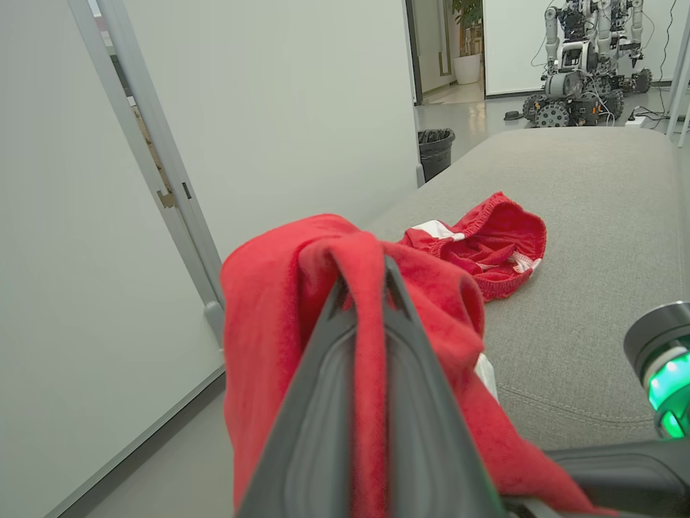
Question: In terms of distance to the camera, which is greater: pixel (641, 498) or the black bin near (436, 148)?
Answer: It's the black bin near (436, 148).

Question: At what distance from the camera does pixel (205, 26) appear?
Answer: The depth is 69 cm.

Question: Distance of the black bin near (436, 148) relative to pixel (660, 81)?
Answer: I get 277 cm.

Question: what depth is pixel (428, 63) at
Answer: The camera is 429 cm from pixel (428, 63).

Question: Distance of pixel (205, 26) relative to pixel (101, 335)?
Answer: Around 62 cm, point to point.

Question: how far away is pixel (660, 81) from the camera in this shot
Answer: That's 270 cm.

